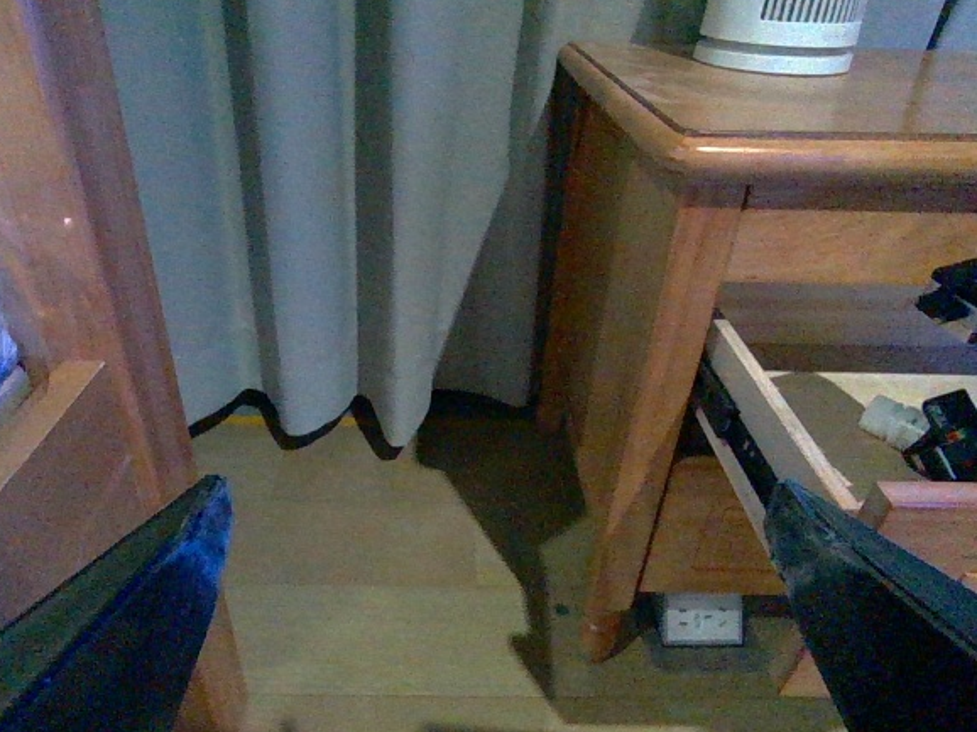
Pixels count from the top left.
dist the wall socket at (702, 619) to the bottle at (893, 426) (mm)? No need to be exact. Tell me briefly.
I'd say 331 mm.
Does the bottle surpass 50 mm in width? Answer yes or no.
no
Report the depth value at the drawer. Answer in mm. No need to be exact. Tell me briefly.
345 mm from the camera.
The nightstand at (707, 136) to the drawer at (775, 438), how far (mm)? No need to be exact. Tell me briefly.
My estimate is 170 mm.
What distance separates the nightstand from the camera (mm)? No need to be exact. Tell me briefly.
Its depth is about 374 mm.
the bottle or the wall socket nearer to camera
Tell me briefly.
The bottle, I think.
